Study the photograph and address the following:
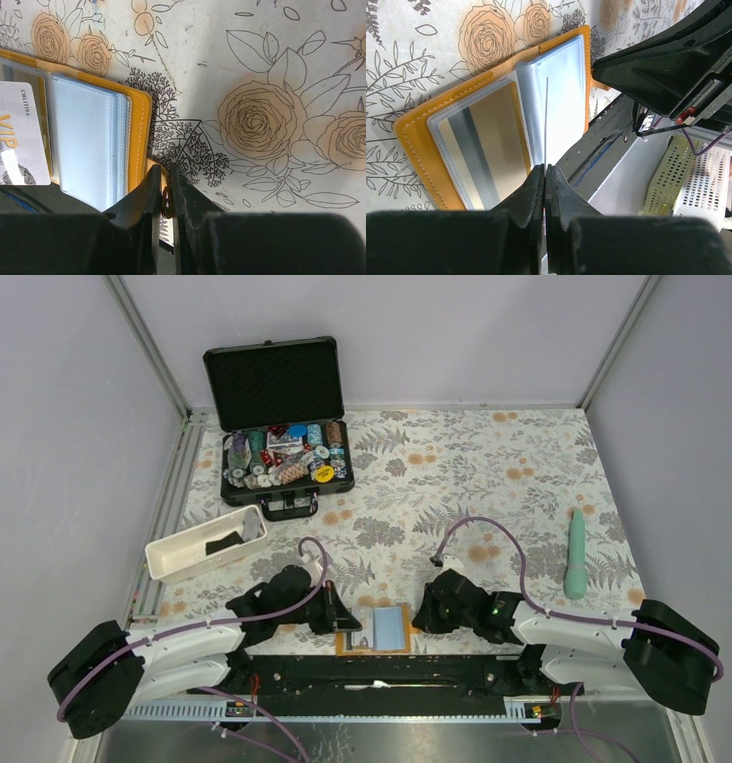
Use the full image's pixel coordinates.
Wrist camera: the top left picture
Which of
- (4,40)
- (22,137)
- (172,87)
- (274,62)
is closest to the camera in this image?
(274,62)

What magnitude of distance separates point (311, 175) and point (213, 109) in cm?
5.6

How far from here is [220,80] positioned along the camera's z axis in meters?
0.123

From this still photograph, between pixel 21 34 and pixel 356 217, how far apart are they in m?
0.236

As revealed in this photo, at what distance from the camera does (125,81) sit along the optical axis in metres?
0.147

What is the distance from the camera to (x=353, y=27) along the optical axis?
9.5cm

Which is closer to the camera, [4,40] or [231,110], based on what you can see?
[231,110]

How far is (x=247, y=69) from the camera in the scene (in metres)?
0.116

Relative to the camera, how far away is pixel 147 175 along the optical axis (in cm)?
12.2

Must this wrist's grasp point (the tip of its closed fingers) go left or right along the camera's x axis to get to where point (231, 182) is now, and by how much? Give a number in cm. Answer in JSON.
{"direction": "right", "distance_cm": 3.6}

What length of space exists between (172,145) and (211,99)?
1.47 inches

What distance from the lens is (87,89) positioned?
145 millimetres

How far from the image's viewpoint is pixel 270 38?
0.353ft

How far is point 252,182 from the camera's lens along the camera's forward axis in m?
0.133

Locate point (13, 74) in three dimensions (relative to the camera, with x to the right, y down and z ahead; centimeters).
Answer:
(-12.7, -4.7, 17.7)

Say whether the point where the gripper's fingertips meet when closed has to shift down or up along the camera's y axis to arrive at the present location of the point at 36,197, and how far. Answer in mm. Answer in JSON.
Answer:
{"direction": "down", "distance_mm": 42}

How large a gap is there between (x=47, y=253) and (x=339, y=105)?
114 mm

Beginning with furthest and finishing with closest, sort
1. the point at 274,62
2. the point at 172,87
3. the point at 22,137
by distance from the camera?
the point at 22,137
the point at 172,87
the point at 274,62

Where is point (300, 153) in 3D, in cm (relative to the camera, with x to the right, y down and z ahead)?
(5.4, 0.8, 11.7)

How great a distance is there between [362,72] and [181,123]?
8.3 cm

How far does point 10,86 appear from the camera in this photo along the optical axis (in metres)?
0.146

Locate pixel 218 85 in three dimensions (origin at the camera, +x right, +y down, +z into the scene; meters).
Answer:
(0.017, -0.026, 0.124)

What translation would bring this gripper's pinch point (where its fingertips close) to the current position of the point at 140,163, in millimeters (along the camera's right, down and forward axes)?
(-16, -4, 2)

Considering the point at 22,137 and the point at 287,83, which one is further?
the point at 22,137

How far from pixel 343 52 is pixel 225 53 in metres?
0.046

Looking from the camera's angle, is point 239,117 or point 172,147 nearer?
point 239,117

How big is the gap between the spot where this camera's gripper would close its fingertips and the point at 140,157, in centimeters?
1.8
